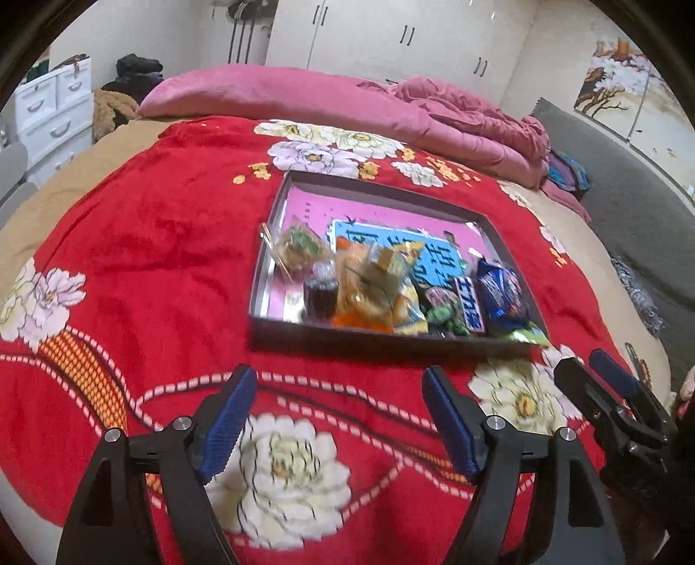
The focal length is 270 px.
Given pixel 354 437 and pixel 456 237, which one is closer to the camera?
pixel 354 437

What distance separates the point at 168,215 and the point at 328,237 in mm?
188

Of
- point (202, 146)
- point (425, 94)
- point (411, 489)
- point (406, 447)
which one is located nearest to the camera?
point (411, 489)

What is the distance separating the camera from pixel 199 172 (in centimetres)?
31.2

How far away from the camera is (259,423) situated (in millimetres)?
155

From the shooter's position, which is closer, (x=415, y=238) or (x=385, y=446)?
(x=385, y=446)

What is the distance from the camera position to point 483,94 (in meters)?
1.907

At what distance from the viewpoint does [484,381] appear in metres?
0.222

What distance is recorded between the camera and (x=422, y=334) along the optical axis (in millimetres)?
206

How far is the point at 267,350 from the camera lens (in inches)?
7.45

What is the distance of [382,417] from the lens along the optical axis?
179 mm

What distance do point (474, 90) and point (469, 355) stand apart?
301.0cm

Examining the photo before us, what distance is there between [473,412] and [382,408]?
11.2 centimetres

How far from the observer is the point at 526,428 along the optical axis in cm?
18.6

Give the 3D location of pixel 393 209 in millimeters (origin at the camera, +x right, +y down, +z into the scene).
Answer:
(71, -124, 356)

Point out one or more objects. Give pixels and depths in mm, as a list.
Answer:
- orange packet [363, 287]: 211 mm
- dark jelly cup [320, 296]: 200 mm
- shallow dark tray [369, 343]: 199 mm
- red blanket [152, 244]: 223 mm
- blue cookie pack [500, 291]: 218 mm

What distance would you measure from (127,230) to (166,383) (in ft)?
0.639

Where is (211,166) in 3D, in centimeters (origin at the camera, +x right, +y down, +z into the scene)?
(-19.5, -19.5, 32.9)
